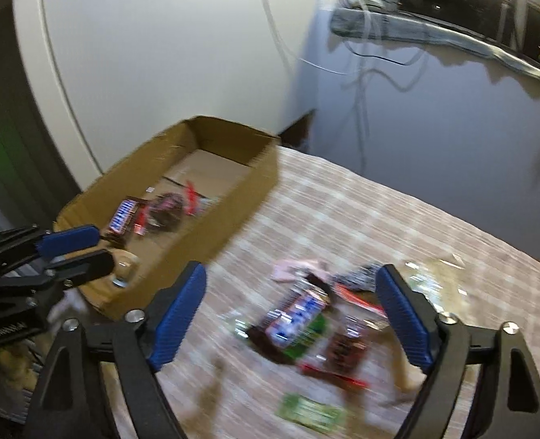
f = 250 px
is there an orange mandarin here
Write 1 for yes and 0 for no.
0
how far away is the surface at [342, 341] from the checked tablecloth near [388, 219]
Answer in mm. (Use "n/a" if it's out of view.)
about 160 mm
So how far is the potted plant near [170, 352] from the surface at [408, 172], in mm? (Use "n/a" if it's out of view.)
n/a
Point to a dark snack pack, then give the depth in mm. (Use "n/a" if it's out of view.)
[344, 350], 149 mm
